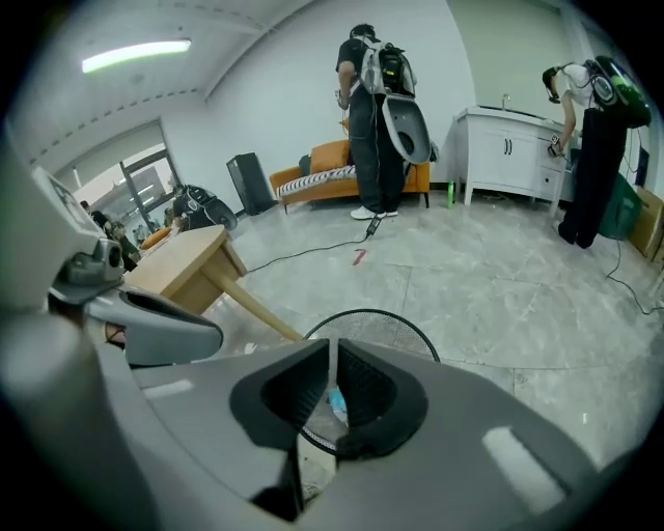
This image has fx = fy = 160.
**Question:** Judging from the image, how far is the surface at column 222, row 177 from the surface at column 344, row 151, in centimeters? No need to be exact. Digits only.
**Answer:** 255

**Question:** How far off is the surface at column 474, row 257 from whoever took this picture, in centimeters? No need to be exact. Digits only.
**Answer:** 60

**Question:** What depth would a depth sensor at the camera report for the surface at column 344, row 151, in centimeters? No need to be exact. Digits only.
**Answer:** 145

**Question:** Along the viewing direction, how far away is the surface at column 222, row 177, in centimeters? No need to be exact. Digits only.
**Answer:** 245

